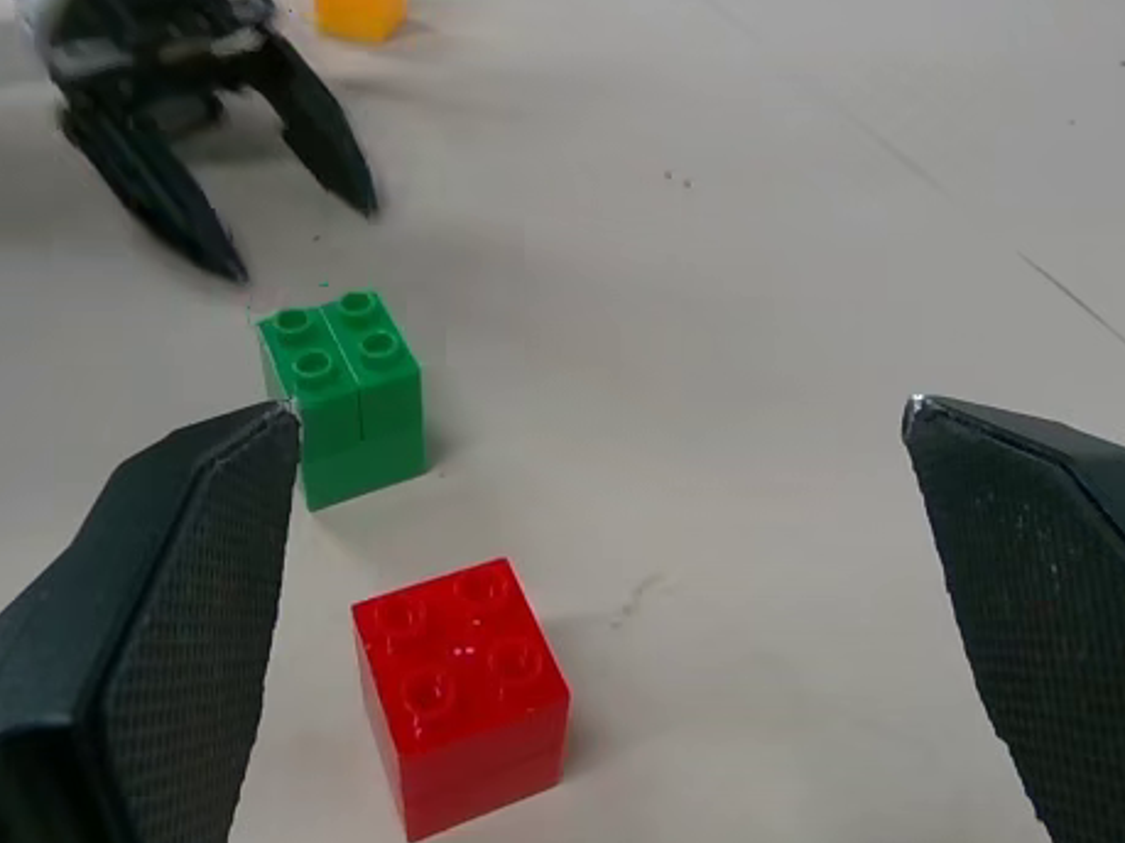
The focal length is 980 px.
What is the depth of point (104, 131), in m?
0.29
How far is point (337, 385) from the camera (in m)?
0.21
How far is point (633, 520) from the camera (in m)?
0.23
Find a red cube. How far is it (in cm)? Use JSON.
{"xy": [462, 680], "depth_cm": 15.7}
